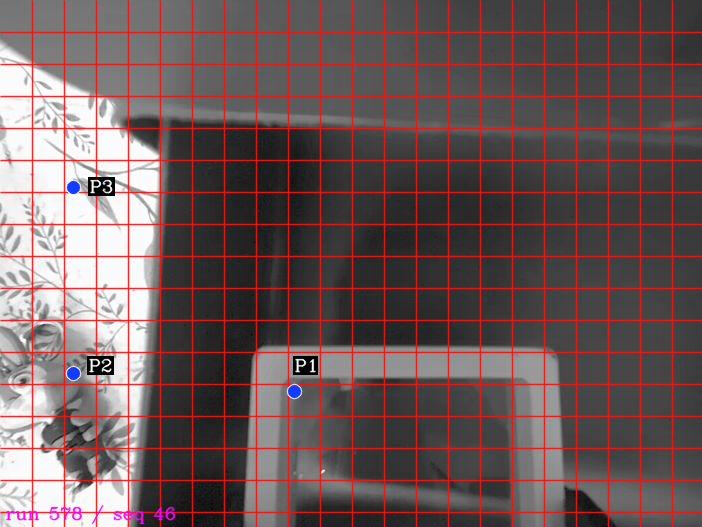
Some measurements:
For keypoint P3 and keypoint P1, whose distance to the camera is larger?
Keypoint P3 is more distant.
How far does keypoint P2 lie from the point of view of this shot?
Somewhere near 22.8 cm.
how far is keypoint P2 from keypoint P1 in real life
approx 19.5 cm
